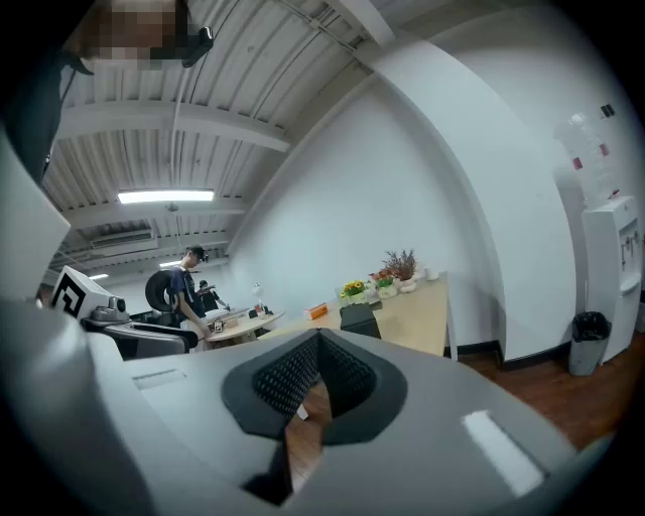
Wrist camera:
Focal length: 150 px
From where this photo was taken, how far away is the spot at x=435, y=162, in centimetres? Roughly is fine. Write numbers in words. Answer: eighty-eight centimetres
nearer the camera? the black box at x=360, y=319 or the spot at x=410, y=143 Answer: the black box at x=360, y=319
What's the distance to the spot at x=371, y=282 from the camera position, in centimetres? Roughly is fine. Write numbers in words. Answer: one hundred nine centimetres
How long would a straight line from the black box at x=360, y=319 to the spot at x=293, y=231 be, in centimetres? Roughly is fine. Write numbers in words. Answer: one hundred eighty centimetres
